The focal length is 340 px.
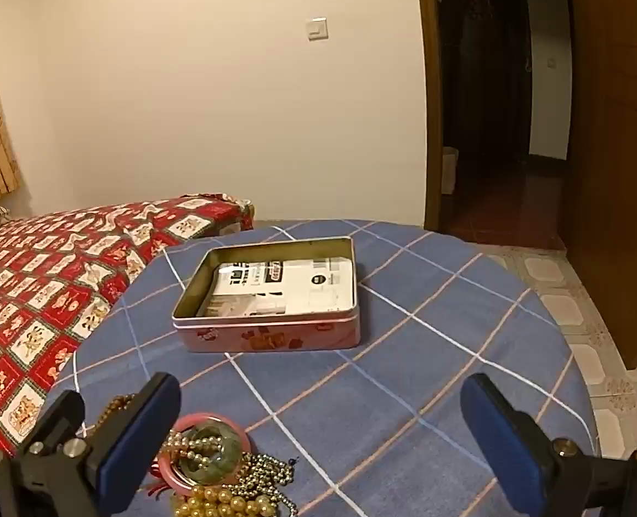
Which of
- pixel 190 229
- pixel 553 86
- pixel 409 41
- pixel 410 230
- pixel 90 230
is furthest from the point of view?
pixel 553 86

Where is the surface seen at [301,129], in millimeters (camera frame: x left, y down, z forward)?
(76, -587, 1443)

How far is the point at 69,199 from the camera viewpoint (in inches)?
77.12

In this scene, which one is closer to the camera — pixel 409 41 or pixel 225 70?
pixel 409 41

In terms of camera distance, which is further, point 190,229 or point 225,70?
point 225,70

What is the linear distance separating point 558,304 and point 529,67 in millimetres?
2279

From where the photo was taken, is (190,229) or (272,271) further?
(190,229)

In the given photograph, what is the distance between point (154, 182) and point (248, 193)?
60.6 centimetres

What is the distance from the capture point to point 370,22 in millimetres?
1120

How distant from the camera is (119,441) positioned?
6.4 cm

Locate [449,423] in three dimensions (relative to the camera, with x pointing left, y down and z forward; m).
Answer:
(-0.107, 0.132, 0.234)

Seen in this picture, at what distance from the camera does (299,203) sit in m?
1.647

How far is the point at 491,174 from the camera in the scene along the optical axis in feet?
8.128

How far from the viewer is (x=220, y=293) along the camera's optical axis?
43.0 cm

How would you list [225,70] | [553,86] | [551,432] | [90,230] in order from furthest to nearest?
[553,86]
[225,70]
[90,230]
[551,432]

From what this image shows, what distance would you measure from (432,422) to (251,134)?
151.3cm

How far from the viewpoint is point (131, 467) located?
0.212ft

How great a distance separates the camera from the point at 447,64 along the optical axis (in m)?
2.340

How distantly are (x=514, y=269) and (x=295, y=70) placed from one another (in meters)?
1.313

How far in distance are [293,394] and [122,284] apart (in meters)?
0.363

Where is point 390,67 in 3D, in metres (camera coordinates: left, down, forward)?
(-0.297, -0.795, 1.210)

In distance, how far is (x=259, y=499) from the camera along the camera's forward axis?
191 millimetres

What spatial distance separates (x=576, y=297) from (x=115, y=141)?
2523 mm
